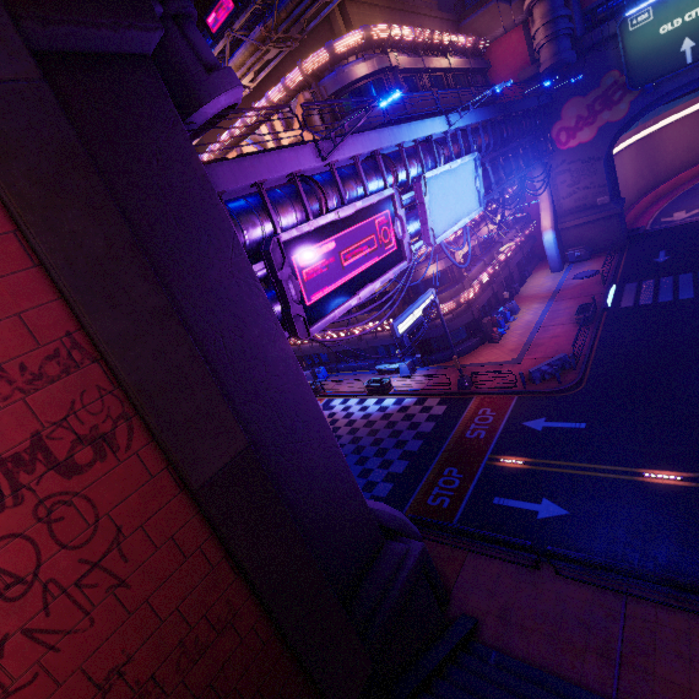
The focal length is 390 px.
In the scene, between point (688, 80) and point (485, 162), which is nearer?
point (485, 162)

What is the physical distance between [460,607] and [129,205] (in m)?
15.4

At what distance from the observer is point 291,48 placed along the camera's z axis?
23963mm

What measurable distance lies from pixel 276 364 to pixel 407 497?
13.5 metres

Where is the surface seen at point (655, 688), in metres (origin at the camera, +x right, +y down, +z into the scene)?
(7.57, 8.42, 10.10)

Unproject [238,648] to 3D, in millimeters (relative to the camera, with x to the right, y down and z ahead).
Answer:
(-1983, 5300, 6925)

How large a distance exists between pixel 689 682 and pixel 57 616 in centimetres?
1392

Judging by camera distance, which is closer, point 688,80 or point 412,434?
point 412,434

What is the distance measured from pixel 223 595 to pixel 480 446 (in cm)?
1695

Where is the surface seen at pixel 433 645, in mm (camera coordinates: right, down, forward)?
(2483, 8843, 11881)

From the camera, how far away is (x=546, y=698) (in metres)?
10.3

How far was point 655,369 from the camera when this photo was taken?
21329 mm

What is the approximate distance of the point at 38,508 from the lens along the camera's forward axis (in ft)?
16.5

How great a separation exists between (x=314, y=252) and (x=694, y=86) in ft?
136

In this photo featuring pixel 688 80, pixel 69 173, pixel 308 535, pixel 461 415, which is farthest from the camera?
pixel 688 80

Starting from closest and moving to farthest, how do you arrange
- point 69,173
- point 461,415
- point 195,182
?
point 69,173 < point 195,182 < point 461,415

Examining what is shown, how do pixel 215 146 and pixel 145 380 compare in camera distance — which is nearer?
pixel 145 380

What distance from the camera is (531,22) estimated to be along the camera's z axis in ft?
112

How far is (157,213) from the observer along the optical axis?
7421 millimetres

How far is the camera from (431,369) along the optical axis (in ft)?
103

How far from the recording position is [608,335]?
1030 inches

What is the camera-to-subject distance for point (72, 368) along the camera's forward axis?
5452mm

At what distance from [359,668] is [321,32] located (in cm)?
3486
